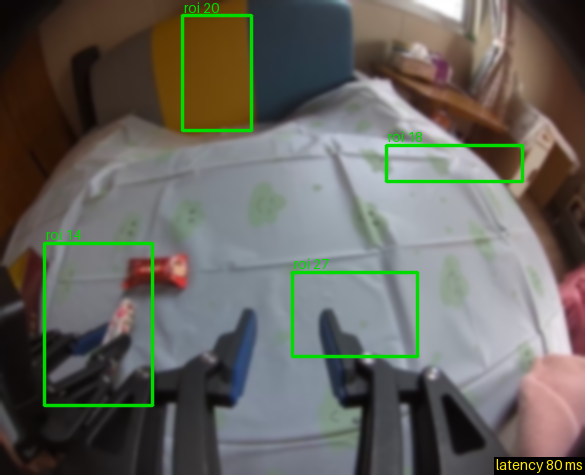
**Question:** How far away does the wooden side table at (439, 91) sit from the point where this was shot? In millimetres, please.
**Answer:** The camera is 536 mm from the wooden side table at (439, 91).

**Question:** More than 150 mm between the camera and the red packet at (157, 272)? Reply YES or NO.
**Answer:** YES

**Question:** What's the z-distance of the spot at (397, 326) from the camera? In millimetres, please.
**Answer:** 180 mm, roughly.

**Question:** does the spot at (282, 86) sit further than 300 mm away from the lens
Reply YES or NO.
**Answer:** YES

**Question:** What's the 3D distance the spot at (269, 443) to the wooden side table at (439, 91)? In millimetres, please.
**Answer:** ~1060 mm

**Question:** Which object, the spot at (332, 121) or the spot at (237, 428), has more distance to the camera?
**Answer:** My answer is the spot at (332, 121).

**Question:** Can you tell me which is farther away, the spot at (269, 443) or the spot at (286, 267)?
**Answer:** The more distant is the spot at (286, 267).

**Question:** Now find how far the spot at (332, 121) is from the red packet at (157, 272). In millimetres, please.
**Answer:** Roughly 608 mm in a straight line.

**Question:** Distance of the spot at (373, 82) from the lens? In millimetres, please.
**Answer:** 547 mm from the camera.

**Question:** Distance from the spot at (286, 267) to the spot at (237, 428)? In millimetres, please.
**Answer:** It comes to 154 mm.

